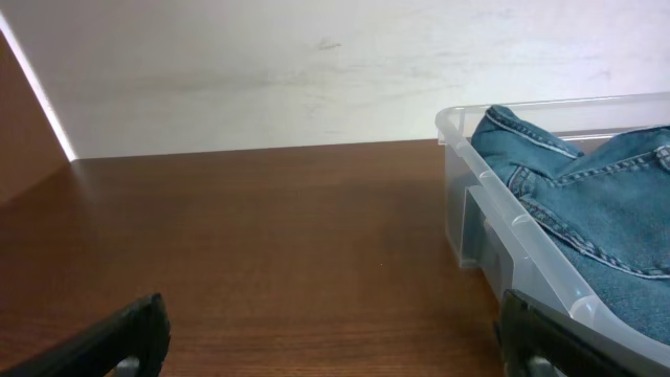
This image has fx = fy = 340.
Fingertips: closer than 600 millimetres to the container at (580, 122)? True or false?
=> True.
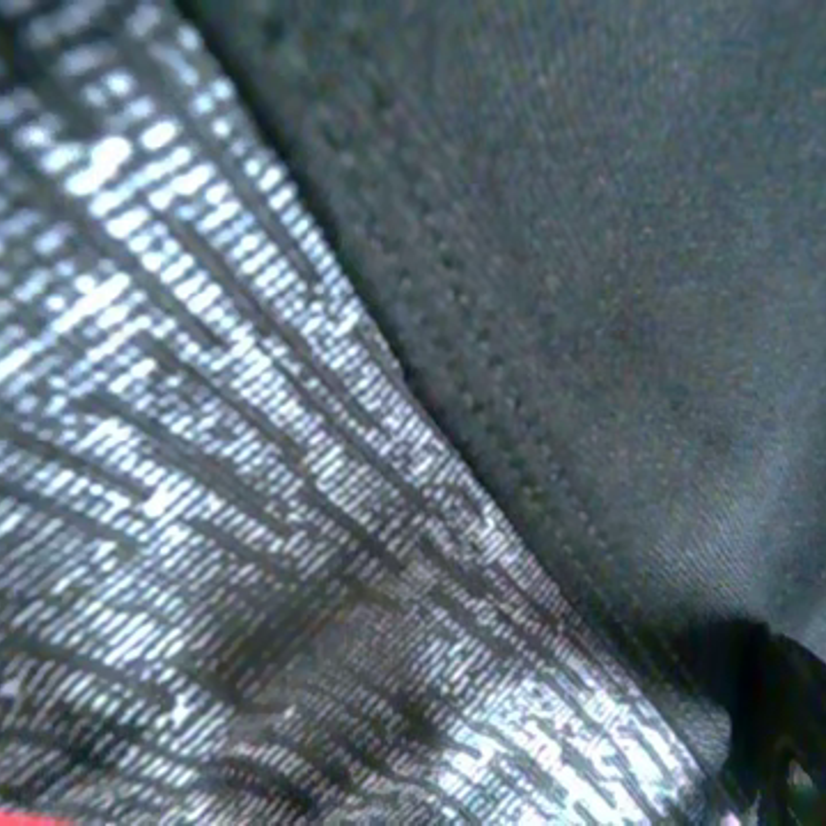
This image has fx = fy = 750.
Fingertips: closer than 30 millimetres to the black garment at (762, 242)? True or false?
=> False.
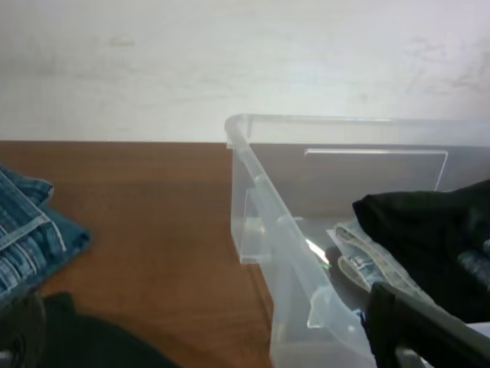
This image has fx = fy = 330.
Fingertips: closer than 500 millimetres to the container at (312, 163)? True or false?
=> True.
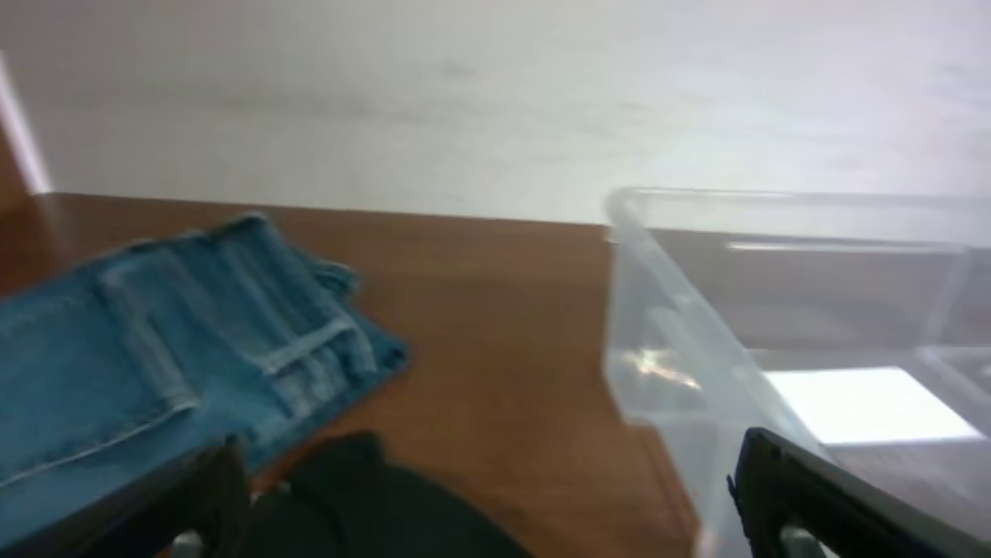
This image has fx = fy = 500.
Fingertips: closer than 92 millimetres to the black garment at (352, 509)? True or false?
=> False.
